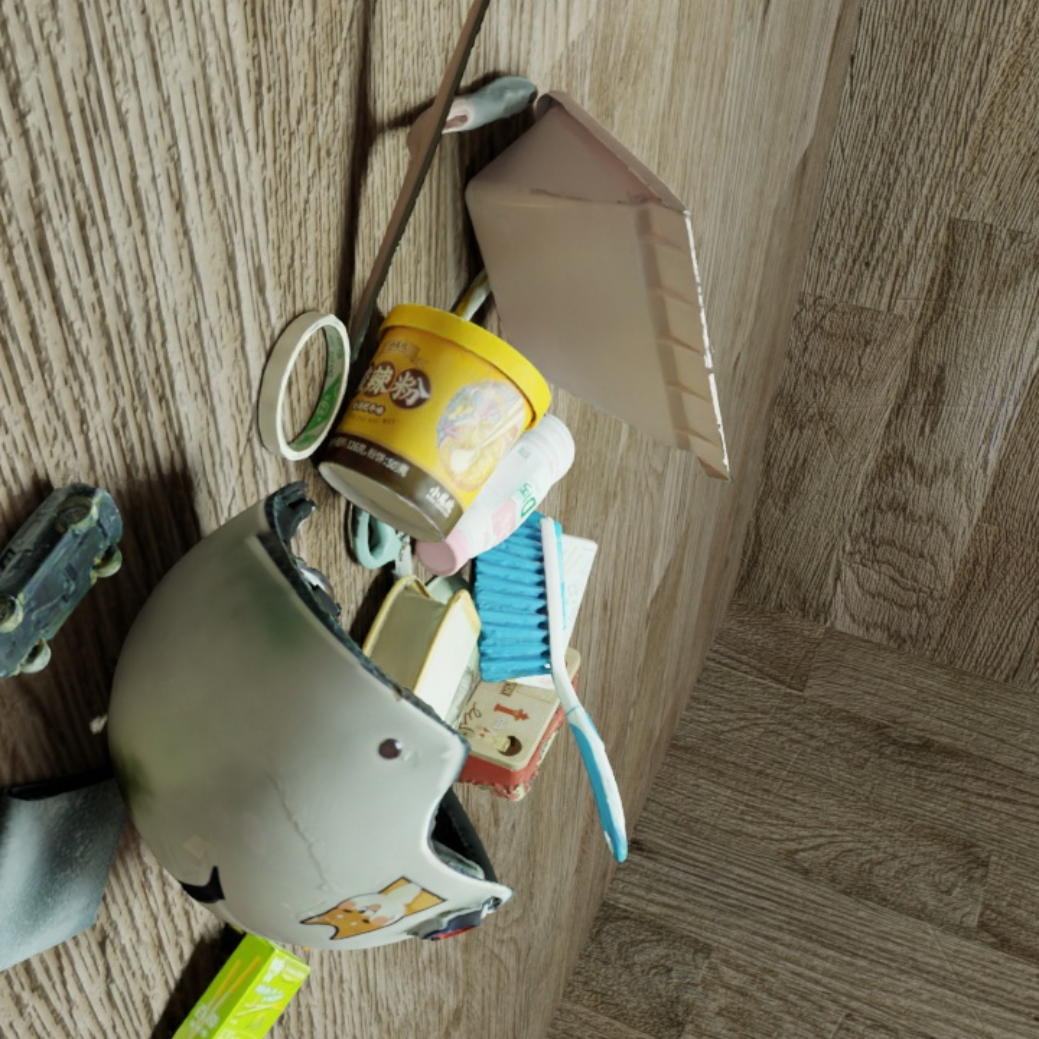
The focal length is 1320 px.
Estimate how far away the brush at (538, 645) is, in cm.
108.6
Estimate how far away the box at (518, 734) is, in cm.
137.5
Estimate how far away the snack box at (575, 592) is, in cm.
132.1
